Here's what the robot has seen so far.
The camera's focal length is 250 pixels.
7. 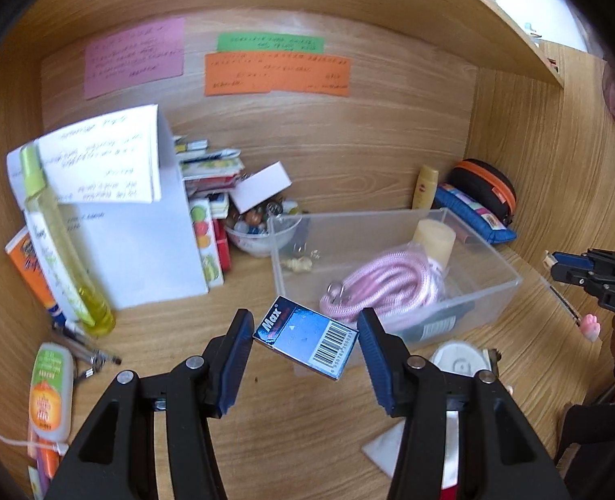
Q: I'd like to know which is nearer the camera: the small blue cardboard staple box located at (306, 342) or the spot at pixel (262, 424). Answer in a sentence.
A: That would be the small blue cardboard staple box located at (306, 342).
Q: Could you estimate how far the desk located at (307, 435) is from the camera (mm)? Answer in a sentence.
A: Its depth is about 155 mm.
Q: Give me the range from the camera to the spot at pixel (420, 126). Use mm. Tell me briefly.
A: About 395 mm.
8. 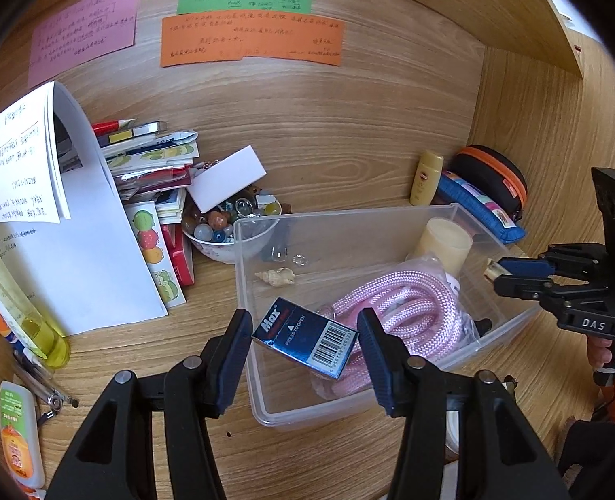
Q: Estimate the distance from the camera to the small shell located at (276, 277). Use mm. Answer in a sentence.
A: It's roughly 237 mm from the lens.
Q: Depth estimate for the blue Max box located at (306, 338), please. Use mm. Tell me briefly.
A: 112 mm from the camera.
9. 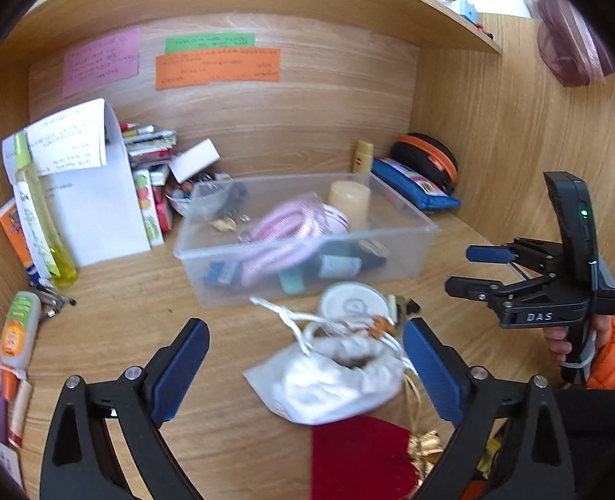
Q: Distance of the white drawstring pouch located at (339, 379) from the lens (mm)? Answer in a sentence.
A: I'd estimate 121 mm.
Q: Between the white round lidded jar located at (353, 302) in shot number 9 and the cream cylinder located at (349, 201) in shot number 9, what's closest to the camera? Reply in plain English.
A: The white round lidded jar, by the look of it.
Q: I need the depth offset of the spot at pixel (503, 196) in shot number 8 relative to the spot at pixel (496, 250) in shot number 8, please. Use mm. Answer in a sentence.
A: That's about 96 mm.
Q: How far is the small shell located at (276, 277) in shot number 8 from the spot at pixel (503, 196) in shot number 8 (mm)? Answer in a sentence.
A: I'd say 372 mm.
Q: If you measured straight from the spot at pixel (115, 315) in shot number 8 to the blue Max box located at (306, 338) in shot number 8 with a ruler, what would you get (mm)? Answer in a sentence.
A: The distance is about 197 mm.
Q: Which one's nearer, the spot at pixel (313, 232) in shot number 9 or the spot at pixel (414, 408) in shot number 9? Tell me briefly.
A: The spot at pixel (414, 408) in shot number 9.
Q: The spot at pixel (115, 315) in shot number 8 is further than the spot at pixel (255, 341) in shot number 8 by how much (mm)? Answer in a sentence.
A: The gap is 64 mm.
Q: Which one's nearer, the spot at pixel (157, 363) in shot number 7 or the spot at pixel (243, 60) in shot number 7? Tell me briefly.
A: Closer: the spot at pixel (157, 363) in shot number 7
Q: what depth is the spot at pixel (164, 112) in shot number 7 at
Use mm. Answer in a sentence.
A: The camera is 250 mm from the spot at pixel (164, 112) in shot number 7.
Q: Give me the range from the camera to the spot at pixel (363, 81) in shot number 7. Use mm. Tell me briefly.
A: Around 316 mm.
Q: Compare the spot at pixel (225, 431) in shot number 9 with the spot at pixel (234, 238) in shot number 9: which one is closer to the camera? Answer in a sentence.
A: Pretty sure it's the spot at pixel (225, 431) in shot number 9.
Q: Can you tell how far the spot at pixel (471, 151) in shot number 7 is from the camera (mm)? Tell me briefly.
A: 439 mm from the camera.
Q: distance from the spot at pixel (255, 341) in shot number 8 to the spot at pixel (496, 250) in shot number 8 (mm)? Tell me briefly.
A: roughly 248 mm
